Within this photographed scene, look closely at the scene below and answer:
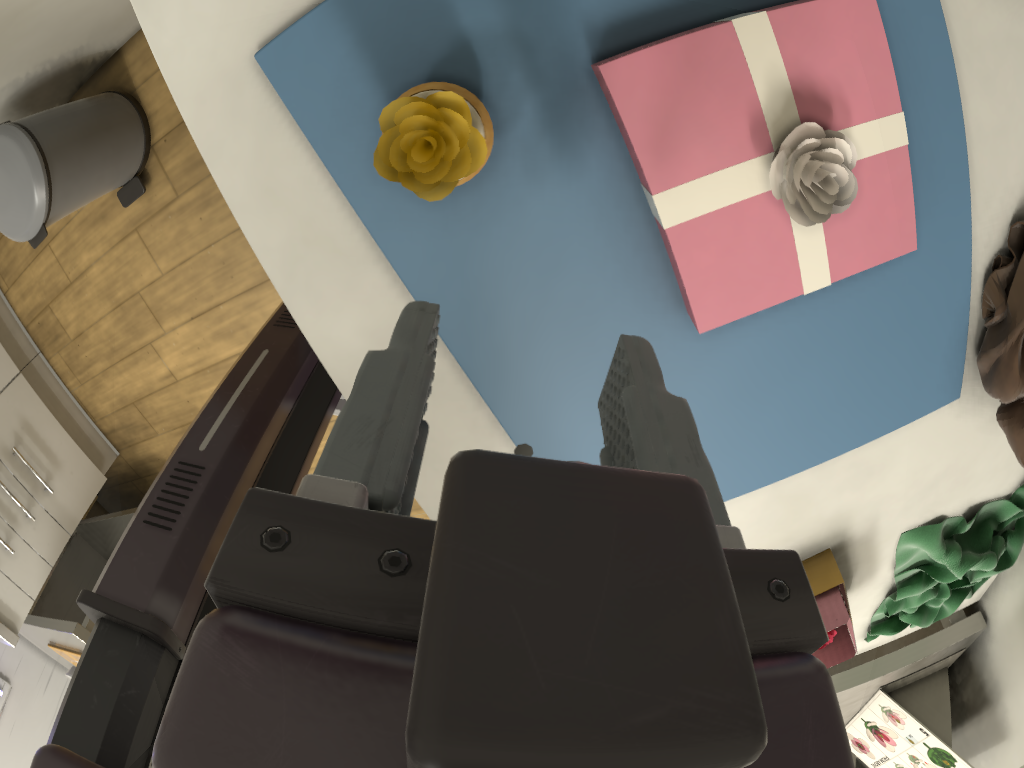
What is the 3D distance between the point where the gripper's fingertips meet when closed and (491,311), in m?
0.099

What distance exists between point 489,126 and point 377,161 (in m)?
0.043

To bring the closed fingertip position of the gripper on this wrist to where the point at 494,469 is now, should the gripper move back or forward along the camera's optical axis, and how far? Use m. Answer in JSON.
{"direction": "back", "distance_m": 0.104}

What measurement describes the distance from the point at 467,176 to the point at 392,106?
0.134 ft

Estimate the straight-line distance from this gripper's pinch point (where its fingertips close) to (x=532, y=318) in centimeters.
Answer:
10.0

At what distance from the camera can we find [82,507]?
49.07 inches

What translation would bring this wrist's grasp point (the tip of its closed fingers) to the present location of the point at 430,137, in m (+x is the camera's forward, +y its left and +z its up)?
(-0.002, 0.031, 0.075)

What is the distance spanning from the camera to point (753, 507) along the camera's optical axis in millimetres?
356

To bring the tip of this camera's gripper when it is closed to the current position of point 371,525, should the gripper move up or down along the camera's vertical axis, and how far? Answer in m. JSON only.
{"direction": "down", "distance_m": 0.030}

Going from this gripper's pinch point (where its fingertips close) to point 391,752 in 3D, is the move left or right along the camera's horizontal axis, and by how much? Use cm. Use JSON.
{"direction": "left", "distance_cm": 1.7}

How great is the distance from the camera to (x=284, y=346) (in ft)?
2.250

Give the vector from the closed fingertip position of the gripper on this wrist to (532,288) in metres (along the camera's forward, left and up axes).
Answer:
(0.086, -0.006, 0.038)

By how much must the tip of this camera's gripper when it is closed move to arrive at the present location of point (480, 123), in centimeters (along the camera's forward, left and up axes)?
(0.7, 1.5, 8.4)

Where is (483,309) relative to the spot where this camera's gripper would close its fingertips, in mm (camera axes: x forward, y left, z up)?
(94, 18, 29)

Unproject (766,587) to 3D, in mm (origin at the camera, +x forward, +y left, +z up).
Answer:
(71, -41, -33)

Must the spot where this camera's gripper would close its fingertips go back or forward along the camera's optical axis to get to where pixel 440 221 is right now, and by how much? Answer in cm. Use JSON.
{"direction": "forward", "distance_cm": 6.6}

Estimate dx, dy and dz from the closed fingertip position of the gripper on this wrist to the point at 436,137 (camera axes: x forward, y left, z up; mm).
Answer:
(4, 30, 78)

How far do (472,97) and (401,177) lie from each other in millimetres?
40

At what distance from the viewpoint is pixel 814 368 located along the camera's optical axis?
268mm

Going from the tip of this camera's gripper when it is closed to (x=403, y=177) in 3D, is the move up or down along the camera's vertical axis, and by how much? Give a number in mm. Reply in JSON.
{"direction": "up", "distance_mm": 63}
